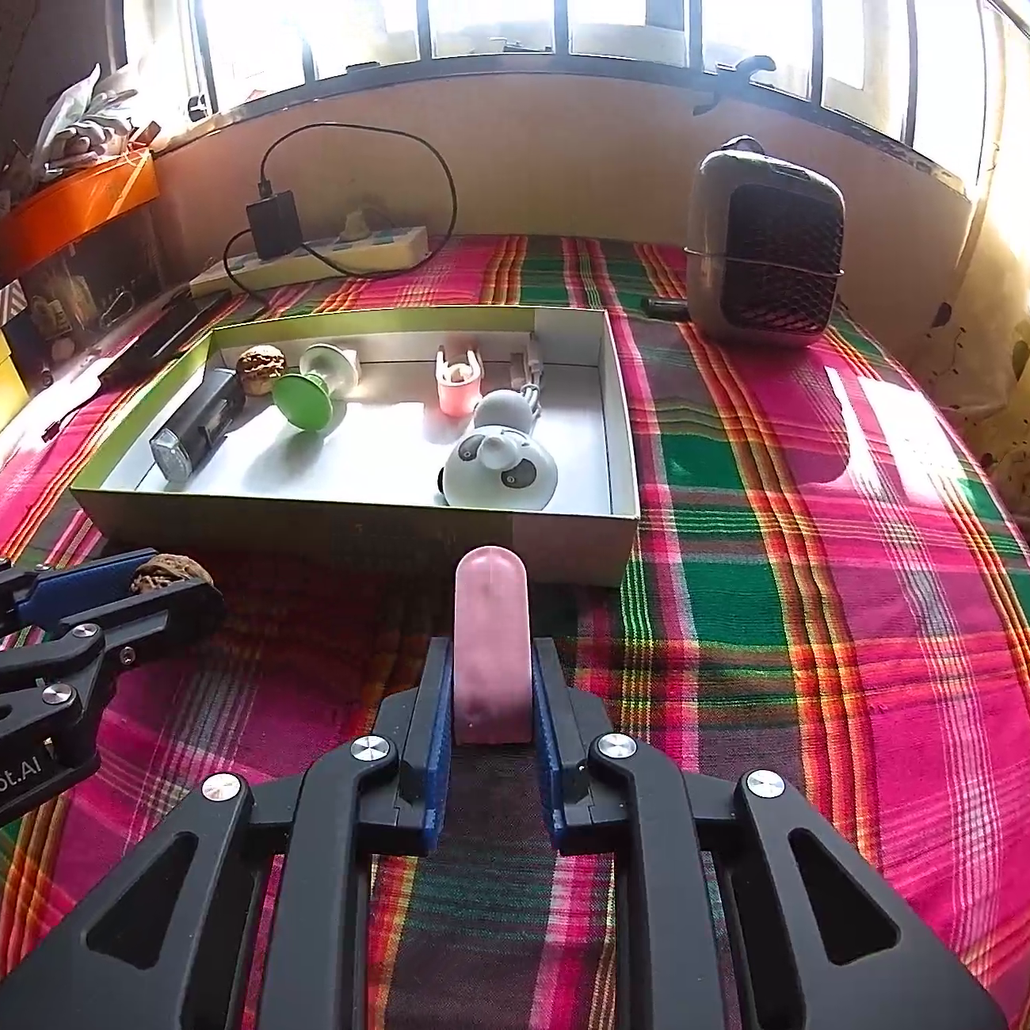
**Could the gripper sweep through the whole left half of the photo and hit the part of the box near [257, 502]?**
yes

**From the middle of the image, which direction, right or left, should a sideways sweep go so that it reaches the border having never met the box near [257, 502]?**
right

